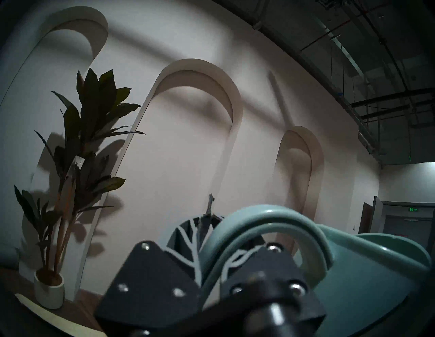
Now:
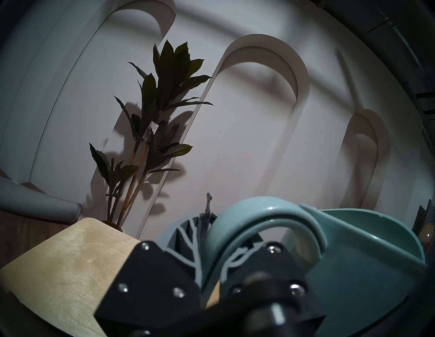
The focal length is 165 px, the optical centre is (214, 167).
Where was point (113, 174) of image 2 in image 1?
[40, 219]
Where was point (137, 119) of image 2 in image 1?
[61, 152]
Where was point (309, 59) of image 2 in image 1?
[241, 83]
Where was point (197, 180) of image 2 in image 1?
[137, 212]
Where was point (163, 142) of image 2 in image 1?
[91, 177]
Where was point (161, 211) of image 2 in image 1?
[100, 251]
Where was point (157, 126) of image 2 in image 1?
[83, 160]
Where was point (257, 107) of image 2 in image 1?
[194, 131]
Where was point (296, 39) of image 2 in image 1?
[230, 63]
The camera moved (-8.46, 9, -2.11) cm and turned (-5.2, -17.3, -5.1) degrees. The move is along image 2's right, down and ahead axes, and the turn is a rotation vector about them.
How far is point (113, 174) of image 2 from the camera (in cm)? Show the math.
Match in image 1: (40, 219)
Lens distortion: too large to triangulate
Depth by eye: about 95.1 cm
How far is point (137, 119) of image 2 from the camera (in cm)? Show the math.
Match in image 1: (61, 152)
Lens distortion: too large to triangulate
Depth by eye: about 111.6 cm
